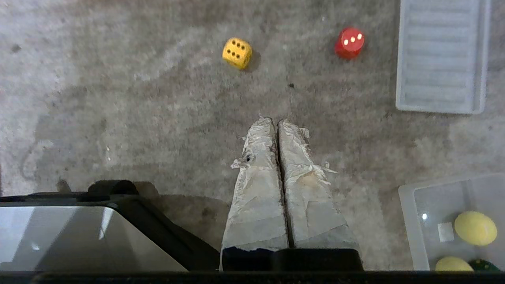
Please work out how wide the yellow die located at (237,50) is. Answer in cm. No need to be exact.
6 cm
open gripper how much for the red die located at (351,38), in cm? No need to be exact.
5 cm
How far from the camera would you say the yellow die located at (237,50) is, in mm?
528 mm
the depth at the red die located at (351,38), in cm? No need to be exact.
51 cm
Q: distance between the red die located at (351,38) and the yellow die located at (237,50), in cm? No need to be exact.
23 cm
